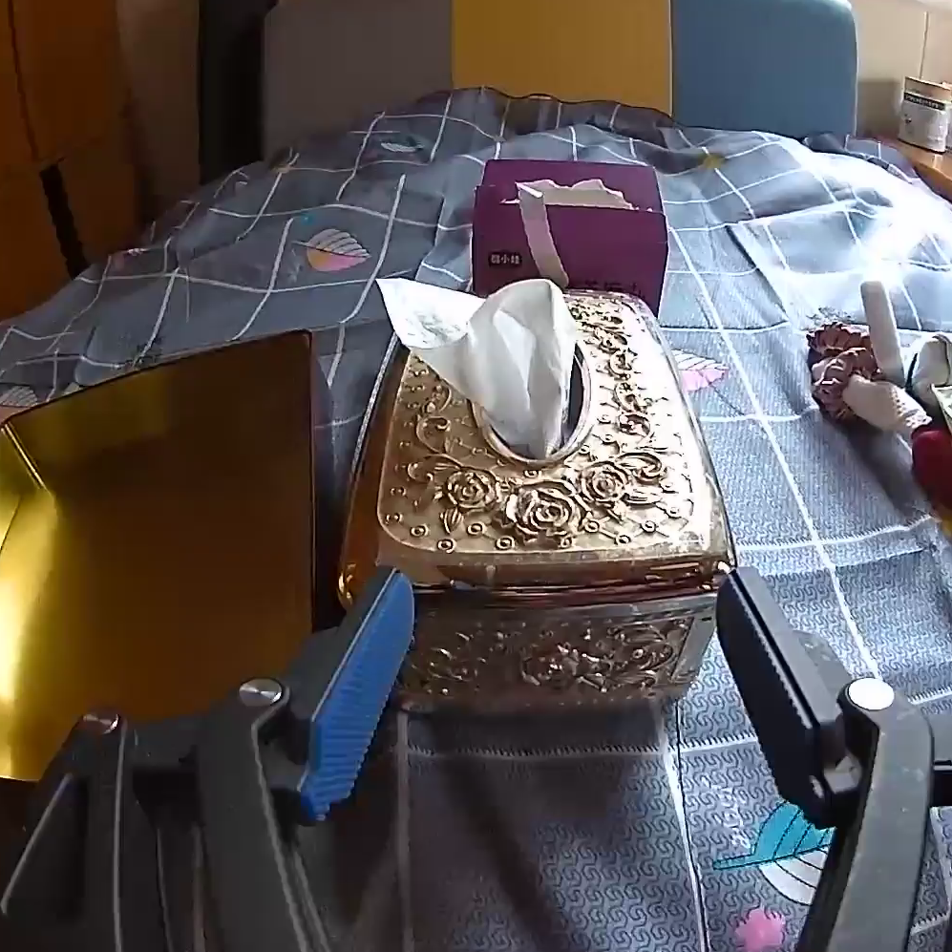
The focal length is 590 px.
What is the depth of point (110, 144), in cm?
95.9
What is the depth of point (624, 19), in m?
0.84
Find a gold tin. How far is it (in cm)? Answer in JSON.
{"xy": [567, 577], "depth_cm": 15.5}
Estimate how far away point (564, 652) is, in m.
0.17
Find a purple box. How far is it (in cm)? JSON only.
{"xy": [610, 249], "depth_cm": 29.2}
